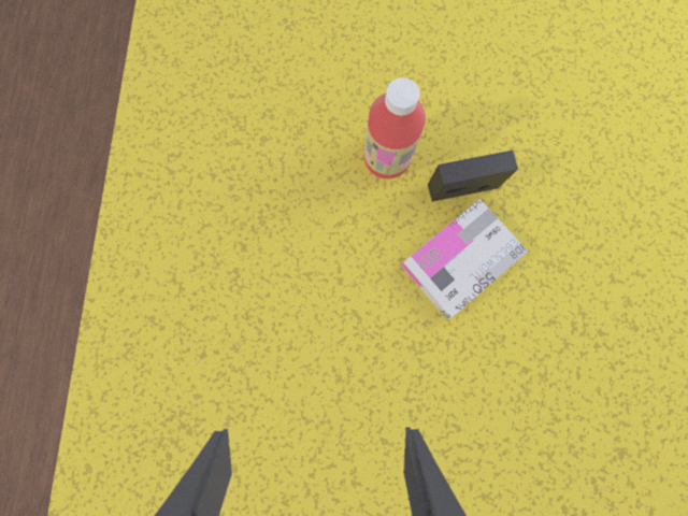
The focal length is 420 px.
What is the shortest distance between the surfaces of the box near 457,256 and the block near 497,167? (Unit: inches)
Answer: Approximately 0.5 inches
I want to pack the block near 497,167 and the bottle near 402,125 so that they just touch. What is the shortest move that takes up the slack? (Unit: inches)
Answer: Approximately 1.2 inches
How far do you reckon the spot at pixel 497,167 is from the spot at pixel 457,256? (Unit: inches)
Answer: Approximately 4.2 inches
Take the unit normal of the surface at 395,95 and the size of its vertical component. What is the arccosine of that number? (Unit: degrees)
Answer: Approximately 1°
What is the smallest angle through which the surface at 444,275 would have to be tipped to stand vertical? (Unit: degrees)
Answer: Approximately 90°
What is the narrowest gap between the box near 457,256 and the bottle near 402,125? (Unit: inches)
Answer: Approximately 3.3 inches
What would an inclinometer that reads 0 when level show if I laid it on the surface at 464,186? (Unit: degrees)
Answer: Approximately 89°
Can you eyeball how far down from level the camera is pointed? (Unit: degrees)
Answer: Approximately 79°
